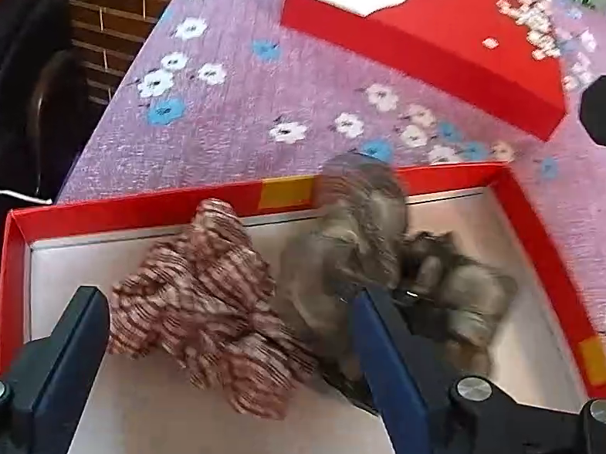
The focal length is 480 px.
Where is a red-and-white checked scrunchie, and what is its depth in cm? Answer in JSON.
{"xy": [221, 328], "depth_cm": 16.8}
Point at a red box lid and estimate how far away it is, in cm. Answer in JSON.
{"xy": [422, 27], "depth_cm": 32.0}
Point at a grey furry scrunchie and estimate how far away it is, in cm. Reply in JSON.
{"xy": [360, 251], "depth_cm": 16.2}
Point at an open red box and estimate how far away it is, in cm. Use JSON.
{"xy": [557, 266], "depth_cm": 20.6}
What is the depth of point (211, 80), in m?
0.302
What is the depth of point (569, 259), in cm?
24.3
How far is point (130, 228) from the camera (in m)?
0.210
